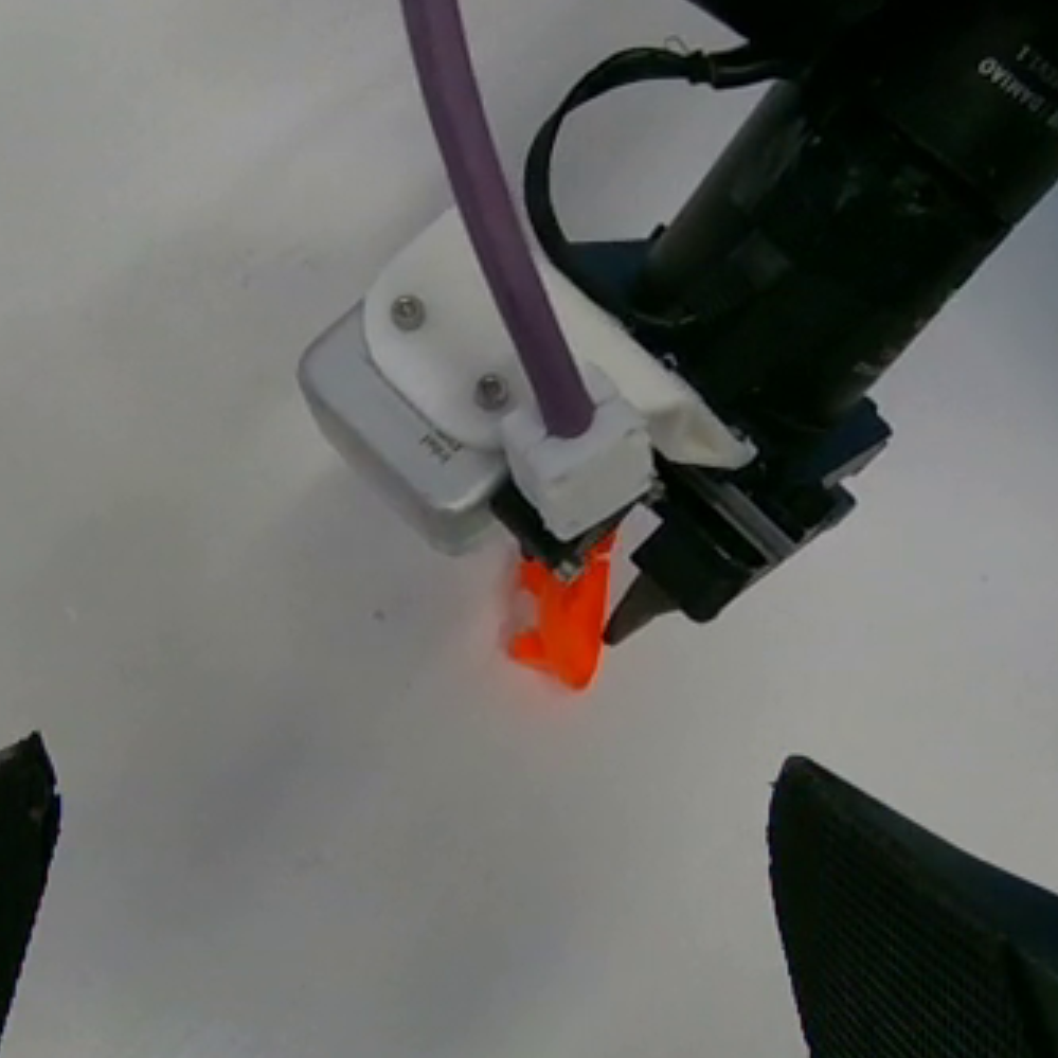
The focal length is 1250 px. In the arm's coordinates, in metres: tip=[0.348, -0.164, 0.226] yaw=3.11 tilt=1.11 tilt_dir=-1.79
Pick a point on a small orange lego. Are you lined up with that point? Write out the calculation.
Small orange lego: at (567, 637)
Where the gripper would land if lowered vertically: (159, 825)
Error right in the picture ~ 0.121 m
Error up in the picture ~ 0.061 m
Picture right, in the arm's axes = (cos(yaw), sin(yaw)) = (cos(3.11), sin(3.11)) = (-1.000, 0.032)
Picture up, in the arm's axes = (-sin(yaw), cos(yaw)) = (-0.032, -1.000)
Move = error right * picture right + error up * picture up = 0.121 * (-1.000, 0.032) + 0.061 * (-0.032, -1.000) = (-0.123, -0.057) m
New position = tip + move = (0.348, -0.164) + (-0.123, -0.057) = (0.225, -0.221) m
Distance to move = sqrt((-0.123)**2 + (-0.057)**2) = 0.136 m
Lined up (within 0.02 m)? 0.136 >= 0.02, so no
